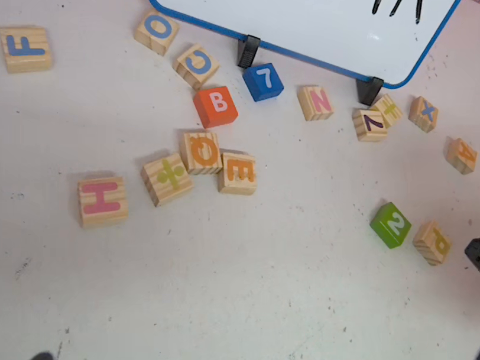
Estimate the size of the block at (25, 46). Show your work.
Actual size ≈ 3.2 cm
Edges: (24, 27), (28, 71)
Size in the image = √((28 - 24)² + (71 - 27)²) = 44 px
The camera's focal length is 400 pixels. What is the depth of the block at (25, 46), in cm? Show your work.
Distance from the camera = focal length · actual size / size in the image = 400 · 3.2 / 44 = 29.1 cm
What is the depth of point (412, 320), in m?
0.361
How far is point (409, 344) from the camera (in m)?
0.351
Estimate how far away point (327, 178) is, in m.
0.385
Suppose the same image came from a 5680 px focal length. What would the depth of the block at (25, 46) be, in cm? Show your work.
Distance from the camera = focal length · actual size / size in the image = 5680 · 3.2 / 44 = 413.1 cm
